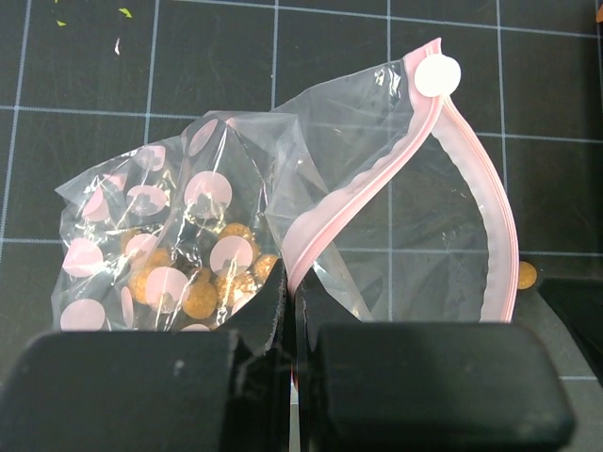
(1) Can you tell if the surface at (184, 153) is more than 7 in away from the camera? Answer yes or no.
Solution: Yes
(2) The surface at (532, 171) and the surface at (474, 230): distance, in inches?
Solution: Around 2.9 in
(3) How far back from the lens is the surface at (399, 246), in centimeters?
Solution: Around 32.0 cm
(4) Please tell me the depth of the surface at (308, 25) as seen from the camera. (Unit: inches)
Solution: Around 13.0 in
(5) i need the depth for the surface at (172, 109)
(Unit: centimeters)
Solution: Around 30.9 cm
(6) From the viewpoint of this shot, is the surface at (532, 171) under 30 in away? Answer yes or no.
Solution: Yes
